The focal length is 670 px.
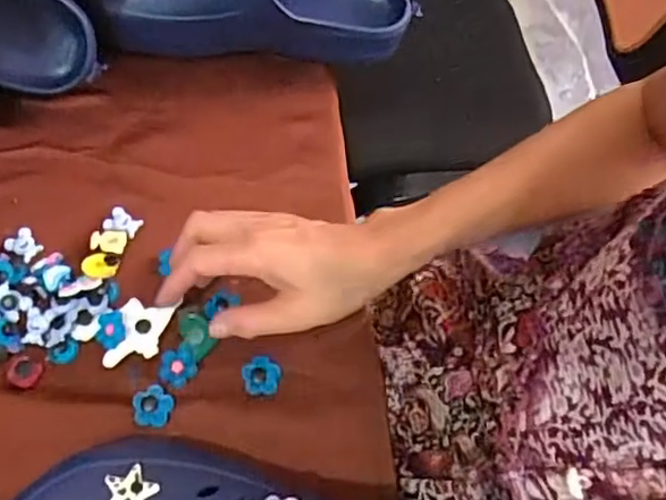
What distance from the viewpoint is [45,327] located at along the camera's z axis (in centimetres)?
43.2

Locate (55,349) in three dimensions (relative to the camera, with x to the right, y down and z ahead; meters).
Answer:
(-0.184, 0.065, 0.432)

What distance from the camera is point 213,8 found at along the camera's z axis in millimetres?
514

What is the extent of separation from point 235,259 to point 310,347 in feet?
0.327

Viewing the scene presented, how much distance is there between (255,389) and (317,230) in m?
0.113

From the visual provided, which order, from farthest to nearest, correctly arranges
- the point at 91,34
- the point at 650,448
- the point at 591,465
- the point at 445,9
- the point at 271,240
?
1. the point at 445,9
2. the point at 91,34
3. the point at 271,240
4. the point at 591,465
5. the point at 650,448

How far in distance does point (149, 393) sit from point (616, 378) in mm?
271

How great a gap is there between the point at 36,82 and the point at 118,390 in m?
0.247

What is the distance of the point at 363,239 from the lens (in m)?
0.408

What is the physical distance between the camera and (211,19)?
1.722 ft

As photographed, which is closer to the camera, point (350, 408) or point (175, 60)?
point (350, 408)

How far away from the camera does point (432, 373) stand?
485 mm

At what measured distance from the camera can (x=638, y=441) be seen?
28.0cm

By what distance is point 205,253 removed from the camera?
40.7 cm

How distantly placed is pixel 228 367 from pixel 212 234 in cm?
9.3

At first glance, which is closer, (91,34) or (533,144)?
(533,144)

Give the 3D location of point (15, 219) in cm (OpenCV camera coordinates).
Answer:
(-23.7, -2.3, 47.6)

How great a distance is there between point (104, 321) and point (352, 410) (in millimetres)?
175

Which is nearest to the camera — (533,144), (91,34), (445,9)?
(533,144)

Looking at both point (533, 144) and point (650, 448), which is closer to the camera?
point (650, 448)

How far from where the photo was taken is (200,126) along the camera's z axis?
53.8 centimetres

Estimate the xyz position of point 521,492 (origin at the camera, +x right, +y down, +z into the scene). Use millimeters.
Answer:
(87, 113, 338)

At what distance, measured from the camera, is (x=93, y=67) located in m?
0.507
